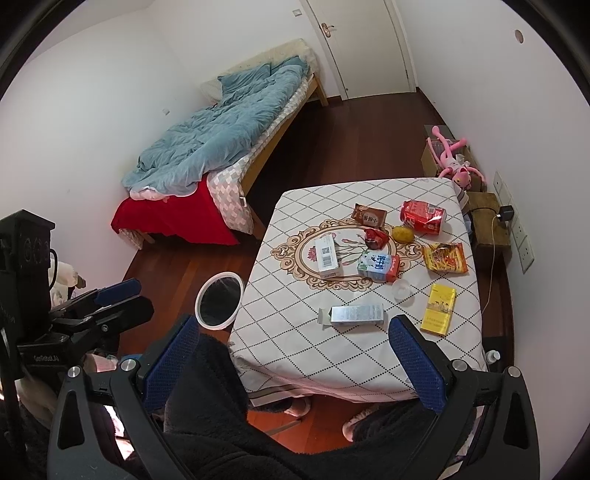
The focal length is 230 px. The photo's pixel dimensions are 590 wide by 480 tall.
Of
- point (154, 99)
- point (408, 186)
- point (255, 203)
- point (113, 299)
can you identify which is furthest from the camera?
point (154, 99)

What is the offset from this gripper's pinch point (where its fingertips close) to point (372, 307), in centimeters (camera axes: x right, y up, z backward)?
(14.2, -6.5, -26.0)

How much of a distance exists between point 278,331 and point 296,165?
1.44 m

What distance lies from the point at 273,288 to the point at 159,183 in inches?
39.12

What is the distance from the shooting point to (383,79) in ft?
6.05

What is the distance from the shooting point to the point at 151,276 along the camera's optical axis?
5.218 feet

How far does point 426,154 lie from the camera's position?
1.02 metres

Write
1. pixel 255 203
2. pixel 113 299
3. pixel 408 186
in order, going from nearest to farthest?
pixel 113 299
pixel 408 186
pixel 255 203

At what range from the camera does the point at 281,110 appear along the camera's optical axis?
52.00 inches

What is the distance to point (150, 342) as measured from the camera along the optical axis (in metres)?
1.19

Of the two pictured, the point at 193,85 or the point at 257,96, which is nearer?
the point at 257,96

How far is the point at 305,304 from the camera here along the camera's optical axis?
0.48 metres

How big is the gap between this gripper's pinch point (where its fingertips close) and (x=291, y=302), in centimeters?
37.9

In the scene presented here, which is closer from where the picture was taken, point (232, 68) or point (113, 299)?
point (113, 299)

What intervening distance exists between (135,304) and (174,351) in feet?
0.17

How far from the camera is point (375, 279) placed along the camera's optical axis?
0.45 m

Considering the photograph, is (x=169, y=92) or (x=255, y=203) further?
(x=169, y=92)

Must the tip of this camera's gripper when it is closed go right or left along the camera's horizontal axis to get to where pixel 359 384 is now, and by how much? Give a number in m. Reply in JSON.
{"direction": "right", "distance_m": 0.115}

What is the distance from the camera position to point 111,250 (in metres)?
1.58

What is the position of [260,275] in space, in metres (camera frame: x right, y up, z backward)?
(-0.087, -0.061, -0.587)

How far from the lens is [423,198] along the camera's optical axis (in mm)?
522

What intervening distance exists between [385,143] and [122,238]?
2.38 metres

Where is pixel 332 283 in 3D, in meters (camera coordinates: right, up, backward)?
(0.084, -0.070, -0.489)

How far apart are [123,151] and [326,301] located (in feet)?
7.52

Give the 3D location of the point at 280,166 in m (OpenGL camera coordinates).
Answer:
(-0.106, 0.683, -1.737)

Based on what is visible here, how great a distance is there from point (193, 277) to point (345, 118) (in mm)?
1934

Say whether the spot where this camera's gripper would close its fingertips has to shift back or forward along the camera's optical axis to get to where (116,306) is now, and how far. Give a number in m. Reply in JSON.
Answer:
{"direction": "back", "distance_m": 0.024}
